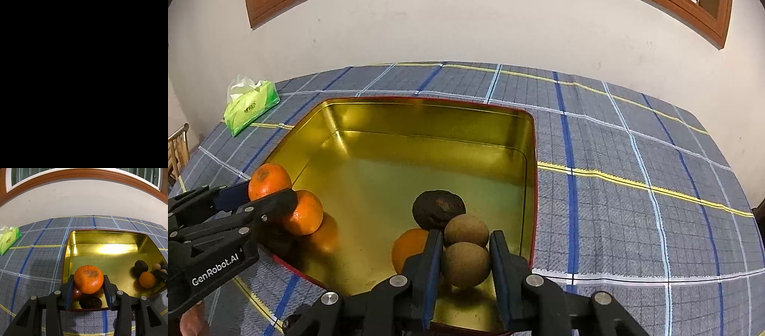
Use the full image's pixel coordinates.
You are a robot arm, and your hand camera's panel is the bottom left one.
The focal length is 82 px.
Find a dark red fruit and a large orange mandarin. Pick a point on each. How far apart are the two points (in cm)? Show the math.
Dark red fruit: at (76, 293), depth ≈ 12.3 cm
Large orange mandarin: at (88, 279), depth ≈ 9.6 cm
Difference in the image plane ≈ 3.8 cm
Depth difference = 12.3 − 9.6 = 2.7 cm
Distance = √(difference in the image plane² + depth difference²) = √(3.8² + 2.7²) = 4.7 cm
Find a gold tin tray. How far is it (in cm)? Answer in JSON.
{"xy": [108, 250], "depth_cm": 22.1}
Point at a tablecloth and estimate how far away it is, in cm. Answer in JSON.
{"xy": [34, 266], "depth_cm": 18.1}
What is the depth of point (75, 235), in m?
0.207
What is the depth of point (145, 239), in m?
0.217
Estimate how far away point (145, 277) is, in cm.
13.7
